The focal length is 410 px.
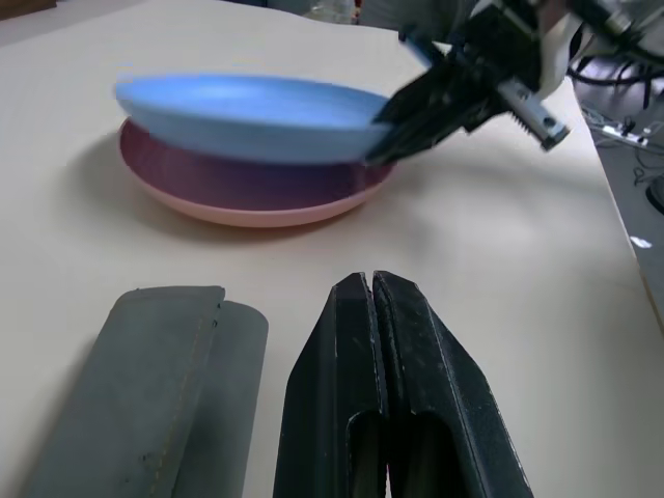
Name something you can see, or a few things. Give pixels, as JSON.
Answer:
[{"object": "pink plate", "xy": [247, 197]}]

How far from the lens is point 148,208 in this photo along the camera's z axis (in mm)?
255

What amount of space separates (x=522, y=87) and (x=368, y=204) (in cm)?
11.4

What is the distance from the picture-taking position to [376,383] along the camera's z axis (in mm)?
60

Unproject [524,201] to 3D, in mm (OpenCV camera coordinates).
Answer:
(146, -37, 309)

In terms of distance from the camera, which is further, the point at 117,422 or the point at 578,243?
the point at 578,243

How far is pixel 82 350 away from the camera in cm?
18.0

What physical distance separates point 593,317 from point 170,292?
23.0 cm

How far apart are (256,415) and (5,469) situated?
0.089 metres

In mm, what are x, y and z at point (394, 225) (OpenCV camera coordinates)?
(40, -16, 269)

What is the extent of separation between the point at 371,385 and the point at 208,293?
13.3 cm

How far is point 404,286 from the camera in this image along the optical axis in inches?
3.24

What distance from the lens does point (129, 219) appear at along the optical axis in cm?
24.7

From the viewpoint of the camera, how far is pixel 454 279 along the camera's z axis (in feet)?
0.792

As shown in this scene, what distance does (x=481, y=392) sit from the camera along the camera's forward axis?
0.205 feet

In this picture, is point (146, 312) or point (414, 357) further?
point (146, 312)

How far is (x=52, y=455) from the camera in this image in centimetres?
13.0

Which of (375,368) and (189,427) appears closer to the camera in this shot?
(375,368)
